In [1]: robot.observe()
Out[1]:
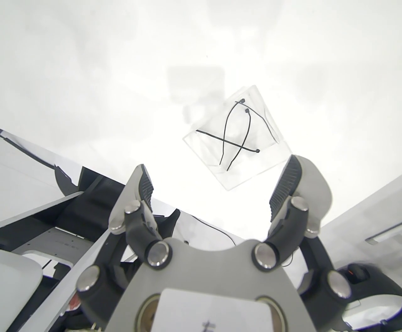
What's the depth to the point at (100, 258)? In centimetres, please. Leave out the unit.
6.9
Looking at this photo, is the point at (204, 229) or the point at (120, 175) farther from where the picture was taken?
point at (204, 229)
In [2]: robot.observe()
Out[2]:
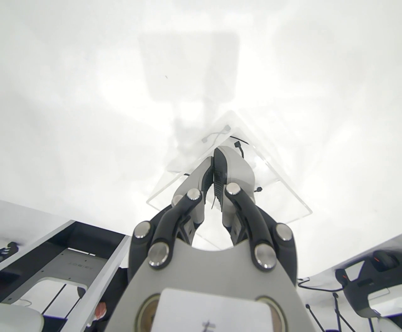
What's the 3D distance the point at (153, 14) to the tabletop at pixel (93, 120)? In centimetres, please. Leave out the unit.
9.8
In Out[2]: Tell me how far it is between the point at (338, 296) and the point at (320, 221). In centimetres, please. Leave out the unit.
293.7
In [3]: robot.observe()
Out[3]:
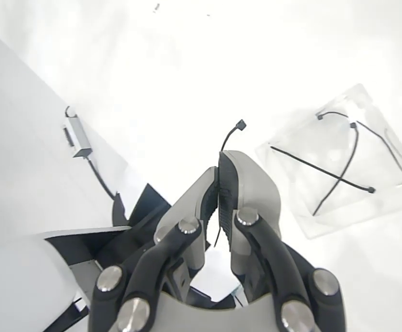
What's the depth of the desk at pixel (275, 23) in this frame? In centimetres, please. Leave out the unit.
19.9
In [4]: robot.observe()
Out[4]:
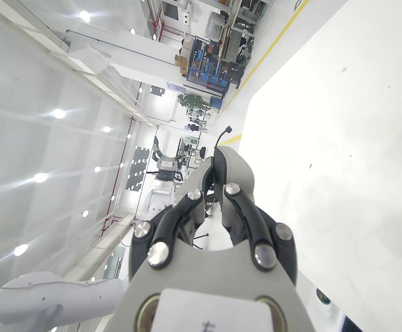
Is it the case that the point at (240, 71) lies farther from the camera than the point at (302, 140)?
Yes
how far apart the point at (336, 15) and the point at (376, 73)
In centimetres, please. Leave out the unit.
21.6
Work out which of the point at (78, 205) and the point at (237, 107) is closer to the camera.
point at (237, 107)
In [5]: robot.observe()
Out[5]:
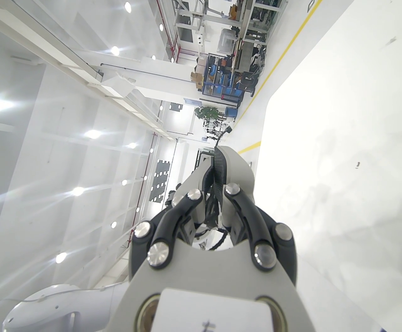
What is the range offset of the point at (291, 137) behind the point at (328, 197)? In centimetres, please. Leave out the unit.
16.7
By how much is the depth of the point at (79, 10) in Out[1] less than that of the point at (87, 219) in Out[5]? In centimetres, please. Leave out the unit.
462.0
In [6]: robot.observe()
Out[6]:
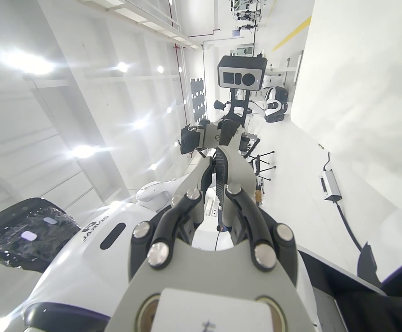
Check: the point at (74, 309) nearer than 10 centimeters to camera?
No
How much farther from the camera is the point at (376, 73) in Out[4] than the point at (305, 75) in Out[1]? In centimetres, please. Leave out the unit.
6.2
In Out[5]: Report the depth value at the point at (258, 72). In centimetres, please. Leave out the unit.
340.1
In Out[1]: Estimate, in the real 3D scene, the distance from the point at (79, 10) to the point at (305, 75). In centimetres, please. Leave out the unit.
25.4
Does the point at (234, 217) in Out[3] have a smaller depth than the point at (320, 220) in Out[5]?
Yes
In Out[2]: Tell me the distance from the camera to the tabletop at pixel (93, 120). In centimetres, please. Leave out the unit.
12.6
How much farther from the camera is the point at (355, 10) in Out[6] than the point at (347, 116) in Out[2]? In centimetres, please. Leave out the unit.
16.0
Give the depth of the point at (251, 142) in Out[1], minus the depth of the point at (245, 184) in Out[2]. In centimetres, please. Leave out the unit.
10.5
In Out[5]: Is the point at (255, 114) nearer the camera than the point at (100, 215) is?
Yes
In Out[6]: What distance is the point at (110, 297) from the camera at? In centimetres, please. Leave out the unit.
27.9
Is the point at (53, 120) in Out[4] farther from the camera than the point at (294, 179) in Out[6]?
Yes
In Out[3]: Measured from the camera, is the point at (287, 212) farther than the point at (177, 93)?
No
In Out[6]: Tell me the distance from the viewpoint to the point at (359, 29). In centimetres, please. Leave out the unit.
26.5
